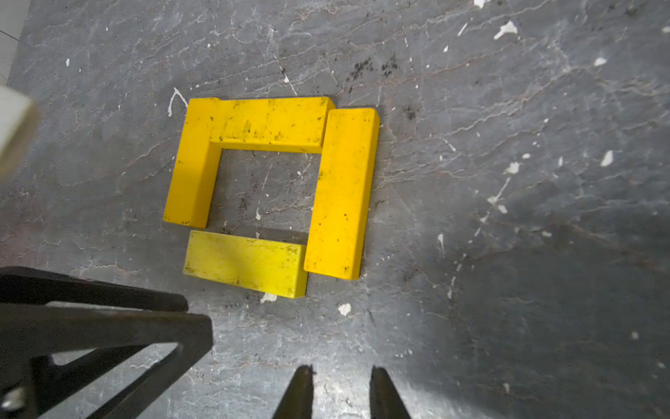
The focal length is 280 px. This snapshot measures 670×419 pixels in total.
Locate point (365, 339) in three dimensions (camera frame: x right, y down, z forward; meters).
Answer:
(0.016, 0.066, 0.151)

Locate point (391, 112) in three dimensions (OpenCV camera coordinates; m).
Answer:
(0.034, -0.053, 0.168)

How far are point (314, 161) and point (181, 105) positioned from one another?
14.1 cm

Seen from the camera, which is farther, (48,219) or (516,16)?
(48,219)

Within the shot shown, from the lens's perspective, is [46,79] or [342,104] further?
[46,79]

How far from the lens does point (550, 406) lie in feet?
0.379

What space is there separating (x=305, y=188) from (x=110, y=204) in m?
0.198

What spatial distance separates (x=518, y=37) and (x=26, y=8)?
0.641 metres

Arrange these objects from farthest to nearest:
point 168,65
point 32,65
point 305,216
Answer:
point 32,65 > point 168,65 > point 305,216

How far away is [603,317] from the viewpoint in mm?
114

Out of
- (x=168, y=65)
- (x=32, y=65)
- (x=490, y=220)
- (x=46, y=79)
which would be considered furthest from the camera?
(x=32, y=65)

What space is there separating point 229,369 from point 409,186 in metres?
0.156

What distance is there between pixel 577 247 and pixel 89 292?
22.8 centimetres

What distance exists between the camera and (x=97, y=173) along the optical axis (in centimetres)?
27.7

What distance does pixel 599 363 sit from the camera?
0.112 metres

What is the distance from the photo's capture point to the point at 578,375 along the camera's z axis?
114mm

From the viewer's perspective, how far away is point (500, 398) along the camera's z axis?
0.123 m

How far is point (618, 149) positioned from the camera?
4.81 inches

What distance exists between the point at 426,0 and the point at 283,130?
0.113m

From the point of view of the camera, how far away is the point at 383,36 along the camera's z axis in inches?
7.08

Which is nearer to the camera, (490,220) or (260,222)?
(490,220)

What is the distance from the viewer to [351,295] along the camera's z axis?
0.519 feet

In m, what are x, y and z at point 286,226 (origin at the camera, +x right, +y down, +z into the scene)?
(-0.031, 0.010, 0.183)
